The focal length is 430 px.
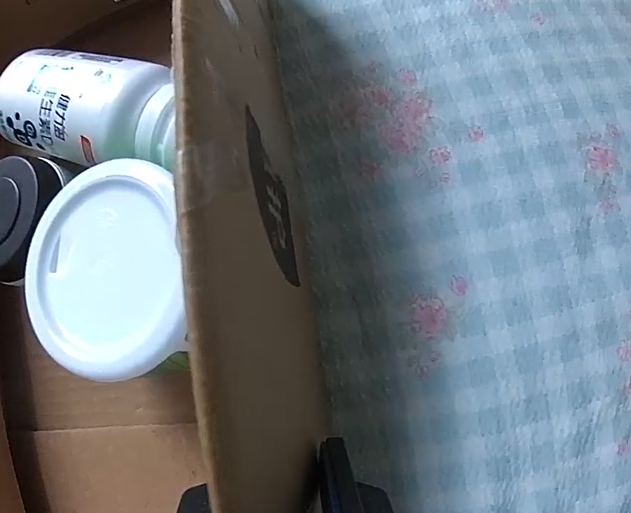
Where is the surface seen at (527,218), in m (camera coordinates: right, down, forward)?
(0.163, -0.035, 0.308)

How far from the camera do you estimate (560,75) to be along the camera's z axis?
0.322 meters

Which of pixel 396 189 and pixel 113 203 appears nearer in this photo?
pixel 113 203

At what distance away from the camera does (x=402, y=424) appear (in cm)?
29.8

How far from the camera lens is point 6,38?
0.342 meters

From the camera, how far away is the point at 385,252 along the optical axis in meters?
0.325

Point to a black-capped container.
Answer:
(0,215)

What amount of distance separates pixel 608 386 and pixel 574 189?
0.512 ft

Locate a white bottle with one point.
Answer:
(77,102)

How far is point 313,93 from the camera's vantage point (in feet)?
1.181

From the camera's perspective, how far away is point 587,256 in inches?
11.58

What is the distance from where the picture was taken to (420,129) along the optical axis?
1.102ft

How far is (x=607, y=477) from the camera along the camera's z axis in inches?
9.94

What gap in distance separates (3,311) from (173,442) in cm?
23.7

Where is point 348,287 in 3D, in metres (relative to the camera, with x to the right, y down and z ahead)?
(0.024, 0.023, 0.326)

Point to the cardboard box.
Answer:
(238, 215)

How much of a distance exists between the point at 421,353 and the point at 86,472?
31.9 centimetres

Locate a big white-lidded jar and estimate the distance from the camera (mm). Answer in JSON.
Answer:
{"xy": [105, 267], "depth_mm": 246}

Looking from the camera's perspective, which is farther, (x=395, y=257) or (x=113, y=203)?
(x=395, y=257)

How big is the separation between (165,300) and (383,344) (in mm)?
161
